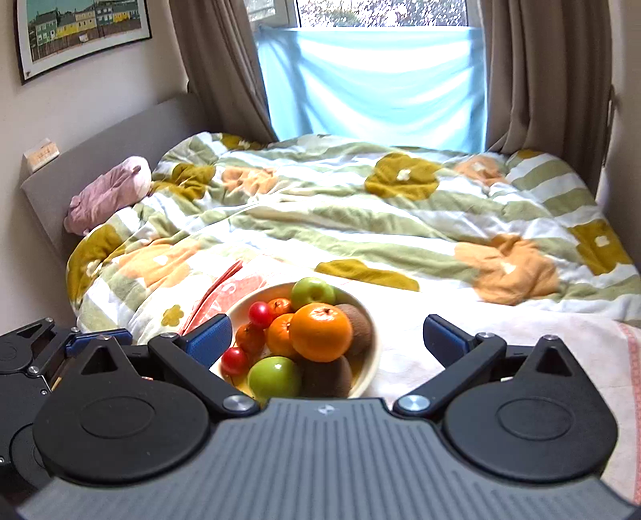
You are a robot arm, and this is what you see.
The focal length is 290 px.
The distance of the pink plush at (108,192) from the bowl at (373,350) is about 108.6 cm.
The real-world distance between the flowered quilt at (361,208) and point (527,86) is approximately 82.7 cm.
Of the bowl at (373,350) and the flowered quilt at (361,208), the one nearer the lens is the bowl.
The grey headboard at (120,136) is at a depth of 104.0 cm.
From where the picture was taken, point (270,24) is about 126.3 cm away.
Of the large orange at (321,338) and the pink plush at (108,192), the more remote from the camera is the pink plush.
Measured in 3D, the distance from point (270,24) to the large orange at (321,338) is 164.6 cm.
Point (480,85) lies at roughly 112.0 cm from the camera.
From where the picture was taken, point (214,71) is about 131.9 cm away.
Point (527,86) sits 81.3 cm from the camera.
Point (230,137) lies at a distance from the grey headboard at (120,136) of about 58.3 cm.
